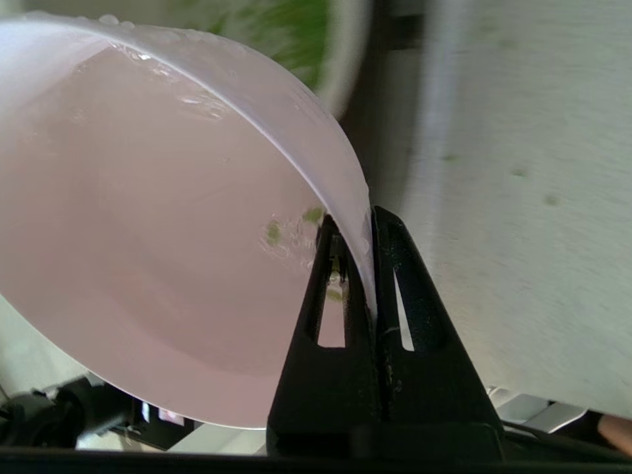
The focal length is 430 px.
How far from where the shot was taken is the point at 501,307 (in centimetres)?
39.3

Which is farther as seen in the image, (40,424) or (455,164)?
(40,424)

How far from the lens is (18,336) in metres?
0.862

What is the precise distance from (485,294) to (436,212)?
9.3cm

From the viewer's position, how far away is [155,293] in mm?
200

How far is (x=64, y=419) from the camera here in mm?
548

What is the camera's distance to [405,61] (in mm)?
336

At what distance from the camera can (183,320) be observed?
0.200 m

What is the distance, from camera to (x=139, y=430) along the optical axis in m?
0.673

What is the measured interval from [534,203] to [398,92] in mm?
143

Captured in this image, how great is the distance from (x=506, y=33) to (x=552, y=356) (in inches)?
11.23

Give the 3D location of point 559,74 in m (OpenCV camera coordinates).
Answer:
(0.176, -0.118, 0.301)

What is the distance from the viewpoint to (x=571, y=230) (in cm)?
33.9

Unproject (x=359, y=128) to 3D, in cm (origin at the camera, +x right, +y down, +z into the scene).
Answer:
(3.7, -9.4, 36.7)

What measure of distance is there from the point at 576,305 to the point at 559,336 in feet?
0.119

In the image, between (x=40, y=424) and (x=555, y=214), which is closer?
(x=555, y=214)
